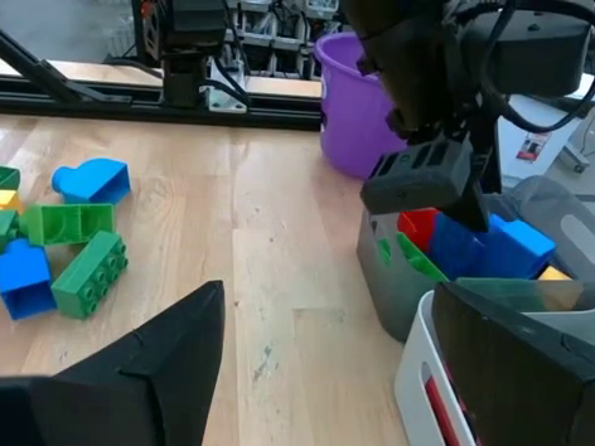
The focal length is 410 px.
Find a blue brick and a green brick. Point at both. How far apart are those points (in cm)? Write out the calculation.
Blue brick: pixel (23, 271), depth ≈ 28.4 cm
Green brick: pixel (91, 275), depth ≈ 29.4 cm
Gap in the image plane ≈ 4.3 cm
Depth gap = 29.4 - 28.4 = 1.0 cm
Distance = sqrt(gap in the image plane^2 + depth gap^2) = sqrt(4.3^2 + 1.0^2) = 4.4 cm
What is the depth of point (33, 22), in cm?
287.6
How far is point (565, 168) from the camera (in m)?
2.532
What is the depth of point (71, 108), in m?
0.504
